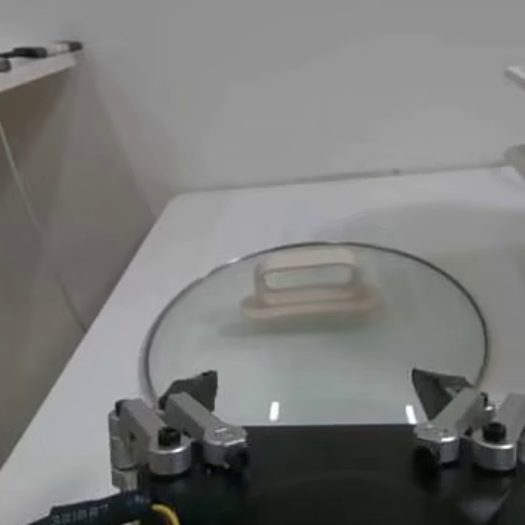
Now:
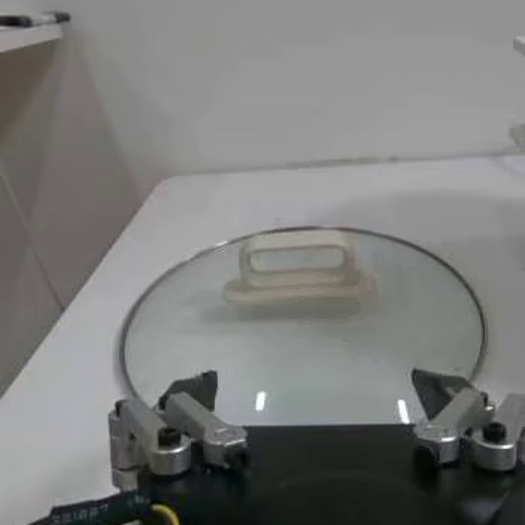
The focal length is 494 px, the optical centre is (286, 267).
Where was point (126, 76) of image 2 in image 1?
[136, 100]
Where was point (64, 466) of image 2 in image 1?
[99, 477]
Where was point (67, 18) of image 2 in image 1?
[80, 47]
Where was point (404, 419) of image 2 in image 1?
[410, 422]
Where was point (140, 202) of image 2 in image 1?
[152, 219]
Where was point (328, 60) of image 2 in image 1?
[331, 80]
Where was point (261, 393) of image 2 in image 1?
[275, 402]
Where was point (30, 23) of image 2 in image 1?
[45, 53]
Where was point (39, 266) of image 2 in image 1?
[54, 283]
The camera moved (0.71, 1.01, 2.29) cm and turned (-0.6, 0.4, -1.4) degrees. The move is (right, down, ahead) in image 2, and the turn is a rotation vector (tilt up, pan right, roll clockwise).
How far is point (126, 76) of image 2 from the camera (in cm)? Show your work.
Match in image 1: (136, 100)
Lens distortion: small
With the camera's turn undone = (136, 100) rotated by (0.6, -0.4, 1.4) degrees = (136, 90)
Disparity in y = 90 - 76 = 14 px
Pixels from centre = 90 - 267 = -177 px
Depth = (focal length * move down - pixels from centre * move ahead) / disparity = (494 * 1.01 - (-177) * 2.29) / 14 = (498.94 - (-405.33)) / 14 = 904.27 / 14 = 64.6 cm
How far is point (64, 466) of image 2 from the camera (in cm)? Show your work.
Match in image 1: (99, 477)
Lens distortion: small
With the camera's turn undone = (99, 477) rotated by (0.6, -0.4, 1.4) degrees = (91, 467)
Disparity in x = 91 - 64 = 27 px
Pixels from centre = 91 - 286 = -195 px
Depth = (focal length * move right - pixels from centre * move ahead) / disparity = (494 * 0.71 - (-195) * 2.29) / 27 = (350.74 - (-446.55)) / 27 = 797.29 / 27 = 29.5 cm
